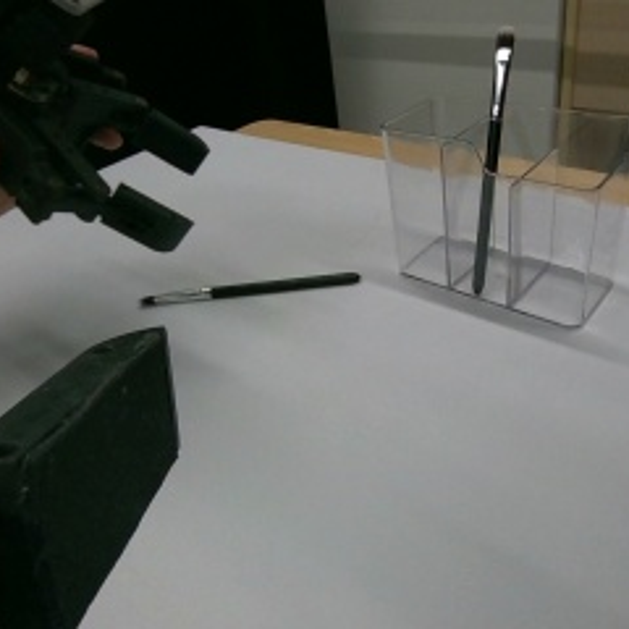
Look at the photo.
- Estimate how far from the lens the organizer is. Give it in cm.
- Roughly 32.2 centimeters
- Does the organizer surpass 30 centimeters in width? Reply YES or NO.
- NO
